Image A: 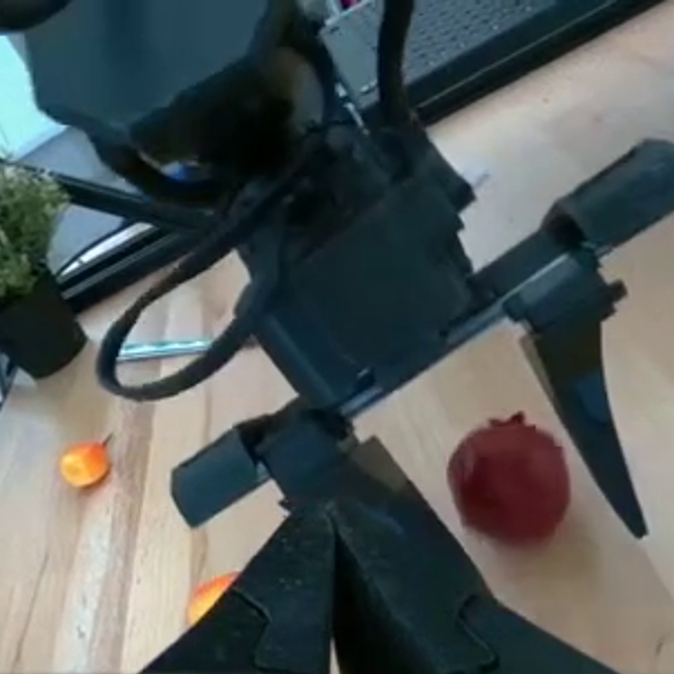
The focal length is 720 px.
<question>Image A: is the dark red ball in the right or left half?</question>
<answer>Right.</answer>
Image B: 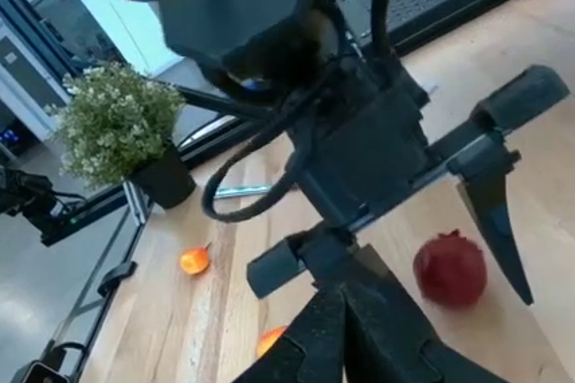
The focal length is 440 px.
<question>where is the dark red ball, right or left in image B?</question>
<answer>Right.</answer>
